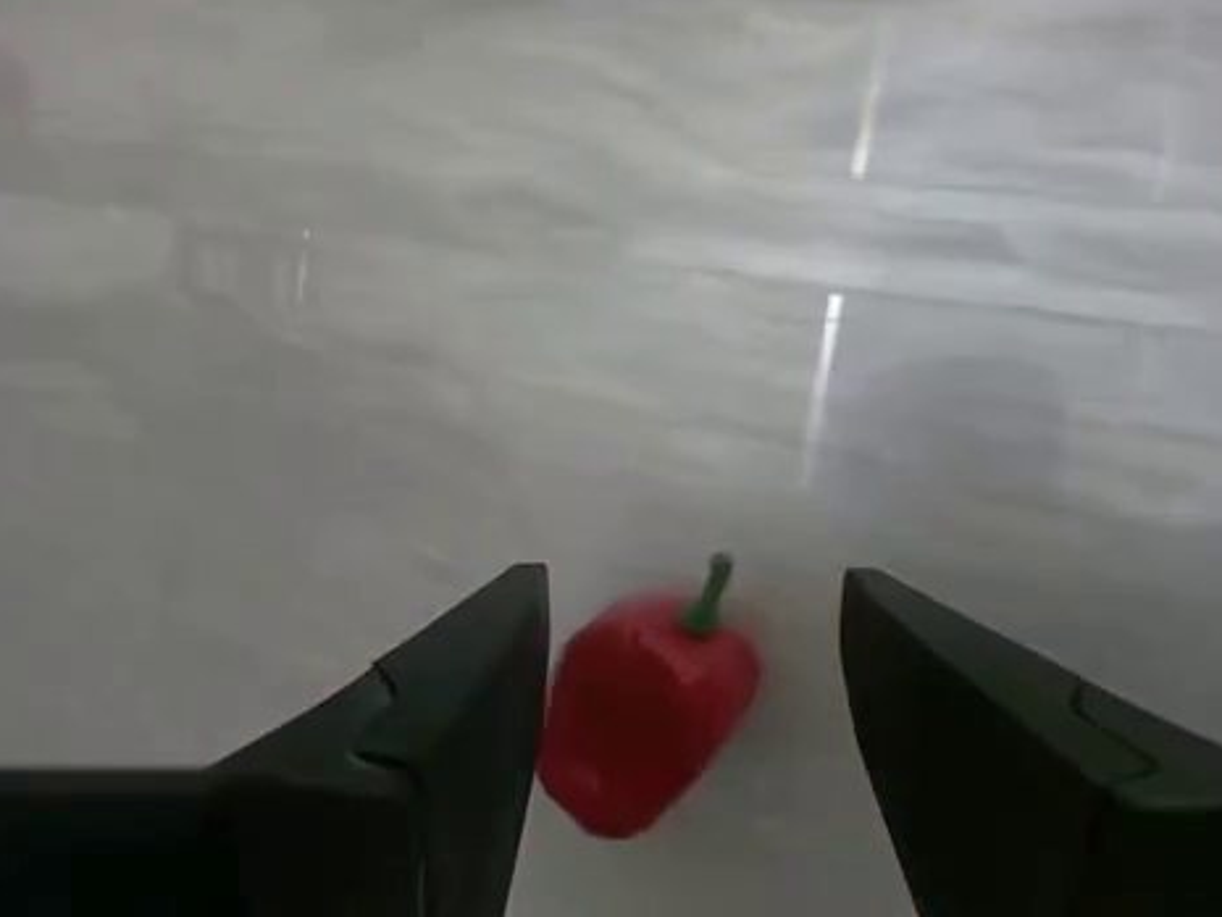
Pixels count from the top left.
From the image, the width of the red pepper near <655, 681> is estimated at 3.5 cm.
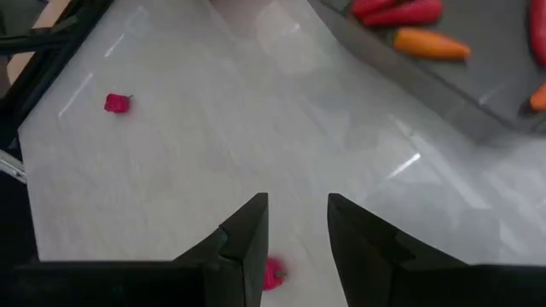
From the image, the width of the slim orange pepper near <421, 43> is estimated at 1.8 cm.
